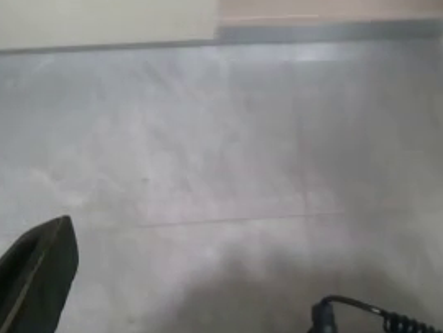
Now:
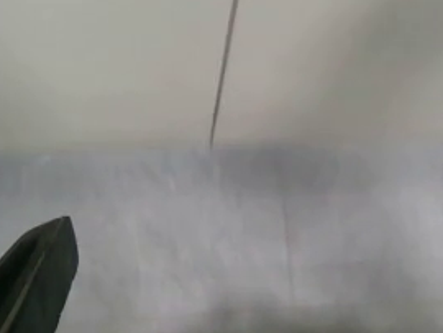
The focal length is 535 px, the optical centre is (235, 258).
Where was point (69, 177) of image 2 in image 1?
[71, 82]
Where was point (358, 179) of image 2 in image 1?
[375, 78]
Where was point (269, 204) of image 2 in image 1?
[281, 106]
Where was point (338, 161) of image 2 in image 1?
[354, 59]
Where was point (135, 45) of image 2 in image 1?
out of view
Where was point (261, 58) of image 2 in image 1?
out of view
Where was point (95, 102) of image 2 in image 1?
out of view
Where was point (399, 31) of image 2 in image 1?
out of view
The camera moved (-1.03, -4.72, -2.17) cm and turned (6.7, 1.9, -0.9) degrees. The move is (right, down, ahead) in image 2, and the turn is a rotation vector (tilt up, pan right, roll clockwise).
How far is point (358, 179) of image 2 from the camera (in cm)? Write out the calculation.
Same point in image 1: (375, 78)
Lens distortion: small
Corrected for the turn = (375, 78) rotated by (-6.7, -1.9, 0.9) degrees = (354, 148)
Disparity in y = 148 - 179 = -31 px
Pixels from centre = 148 - 258 = -110 px
Depth = (focal length * move down - pixels from centre * move ahead) / disparity = (535 * (-4.72) - (-110) * (-2.17)) / (-31) = (-2525.2 - 238.7) / (-31) = -2763.9 / (-31) = 89.2 cm
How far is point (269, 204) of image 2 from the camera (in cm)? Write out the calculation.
Same point in image 1: (281, 106)
Lens distortion: small
Corrected for the turn = (281, 106) rotated by (-6.7, -1.9, 0.9) degrees = (264, 173)
Disparity in y = 173 - 204 = -31 px
Pixels from centre = 173 - 258 = -85 px
Depth = (focal length * move down - pixels from centre * move ahead) / disparity = (535 * (-4.72) - (-85) * (-2.17)) / (-31) = (-2525.2 - 184.45) / (-31) = -2709.65 / (-31) = 87.4 cm
